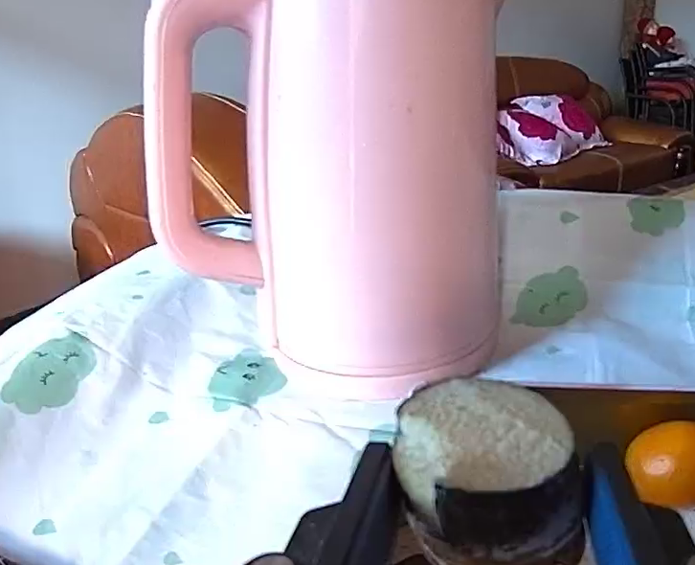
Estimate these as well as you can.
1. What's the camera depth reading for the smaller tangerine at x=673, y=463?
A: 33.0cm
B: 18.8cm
B
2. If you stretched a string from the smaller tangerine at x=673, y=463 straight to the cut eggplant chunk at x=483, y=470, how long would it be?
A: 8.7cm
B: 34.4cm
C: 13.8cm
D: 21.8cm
C
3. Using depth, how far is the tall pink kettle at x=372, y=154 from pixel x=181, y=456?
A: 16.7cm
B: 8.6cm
A
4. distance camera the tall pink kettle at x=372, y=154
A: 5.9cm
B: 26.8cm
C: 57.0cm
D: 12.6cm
B
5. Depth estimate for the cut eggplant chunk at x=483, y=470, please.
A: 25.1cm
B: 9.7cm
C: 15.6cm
B
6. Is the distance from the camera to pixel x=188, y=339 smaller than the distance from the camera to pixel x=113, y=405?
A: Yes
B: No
B
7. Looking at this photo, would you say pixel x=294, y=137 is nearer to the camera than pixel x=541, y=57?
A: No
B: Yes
B
